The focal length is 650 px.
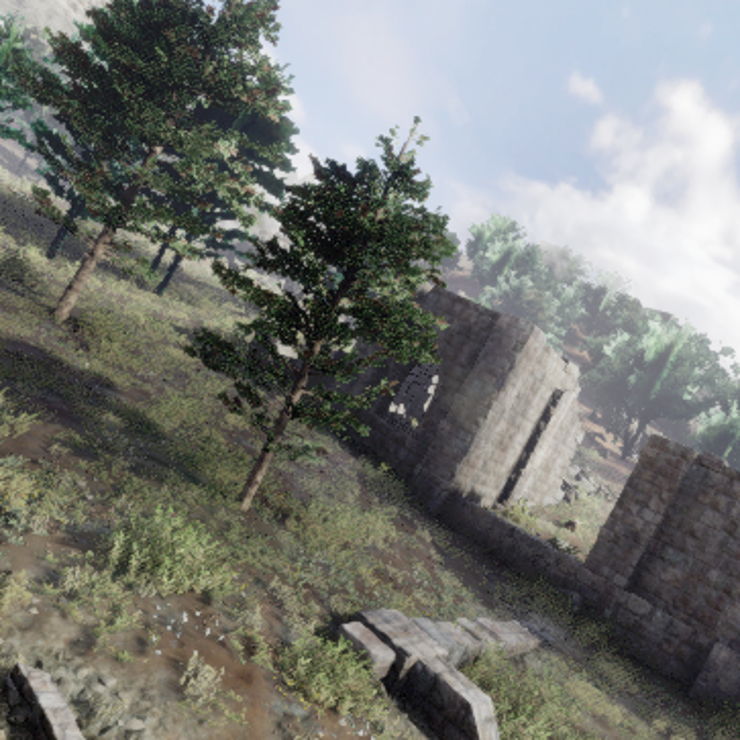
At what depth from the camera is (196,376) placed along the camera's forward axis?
19.8 meters

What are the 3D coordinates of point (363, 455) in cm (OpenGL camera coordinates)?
(-14, -288, -2114)

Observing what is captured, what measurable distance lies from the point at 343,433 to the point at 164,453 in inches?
390

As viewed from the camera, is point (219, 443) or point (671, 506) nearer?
point (219, 443)

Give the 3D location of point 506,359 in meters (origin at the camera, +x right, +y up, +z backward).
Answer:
(4.43, 0.24, -20.78)

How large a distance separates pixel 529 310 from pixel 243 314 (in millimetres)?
46250

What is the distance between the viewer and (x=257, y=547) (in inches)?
460

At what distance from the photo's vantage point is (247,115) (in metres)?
31.2

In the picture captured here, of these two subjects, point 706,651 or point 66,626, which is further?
point 706,651

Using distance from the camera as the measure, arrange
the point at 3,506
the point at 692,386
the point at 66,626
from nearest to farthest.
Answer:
the point at 66,626 → the point at 3,506 → the point at 692,386

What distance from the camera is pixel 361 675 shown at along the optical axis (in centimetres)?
854

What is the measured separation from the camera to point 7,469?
1008 cm

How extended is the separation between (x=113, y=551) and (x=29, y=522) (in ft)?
4.27

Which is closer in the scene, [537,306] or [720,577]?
[720,577]

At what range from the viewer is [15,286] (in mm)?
20529

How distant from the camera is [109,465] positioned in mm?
12087

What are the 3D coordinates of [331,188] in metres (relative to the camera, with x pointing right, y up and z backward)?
(-0.69, 3.38, -12.88)

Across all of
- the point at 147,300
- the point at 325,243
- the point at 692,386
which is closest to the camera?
the point at 325,243

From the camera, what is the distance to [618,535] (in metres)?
17.8

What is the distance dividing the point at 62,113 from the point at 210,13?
4962mm

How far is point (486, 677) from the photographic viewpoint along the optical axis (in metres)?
11.9

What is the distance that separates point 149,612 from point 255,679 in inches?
64.7

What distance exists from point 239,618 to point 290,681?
47.7 inches
